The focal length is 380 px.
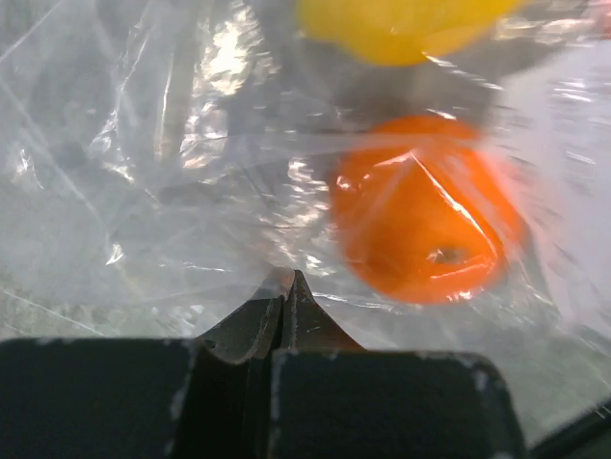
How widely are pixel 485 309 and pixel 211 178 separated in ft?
0.59

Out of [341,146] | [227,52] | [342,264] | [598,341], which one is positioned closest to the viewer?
[227,52]

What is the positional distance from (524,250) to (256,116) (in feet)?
0.54

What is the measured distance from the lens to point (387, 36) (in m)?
0.16

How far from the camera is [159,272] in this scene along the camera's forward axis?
20.4cm

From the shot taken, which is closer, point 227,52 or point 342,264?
point 227,52

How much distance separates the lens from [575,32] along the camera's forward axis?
16.5 centimetres

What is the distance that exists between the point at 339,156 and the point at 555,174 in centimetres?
11.1

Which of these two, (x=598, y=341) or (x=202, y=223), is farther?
(x=598, y=341)

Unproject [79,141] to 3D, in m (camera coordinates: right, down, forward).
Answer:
(-0.103, -0.040, 0.171)

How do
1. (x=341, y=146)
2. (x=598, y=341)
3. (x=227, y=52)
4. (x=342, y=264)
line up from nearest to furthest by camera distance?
(x=227, y=52) → (x=341, y=146) → (x=342, y=264) → (x=598, y=341)

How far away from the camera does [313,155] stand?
181 millimetres

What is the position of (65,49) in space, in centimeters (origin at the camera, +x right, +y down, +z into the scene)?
(-9.9, -7.4, 15.4)

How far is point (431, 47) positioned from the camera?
0.16 metres

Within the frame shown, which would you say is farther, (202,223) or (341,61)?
(202,223)

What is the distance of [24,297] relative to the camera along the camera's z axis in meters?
0.20

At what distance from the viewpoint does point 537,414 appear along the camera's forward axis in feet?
0.92

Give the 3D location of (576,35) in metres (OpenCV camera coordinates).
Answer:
(0.120, -0.086, 0.165)

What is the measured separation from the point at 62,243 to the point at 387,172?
0.17m

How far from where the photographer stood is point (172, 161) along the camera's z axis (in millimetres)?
178

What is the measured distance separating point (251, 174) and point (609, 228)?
0.664 feet

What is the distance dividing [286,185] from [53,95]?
109mm

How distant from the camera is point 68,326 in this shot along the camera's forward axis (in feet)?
0.71
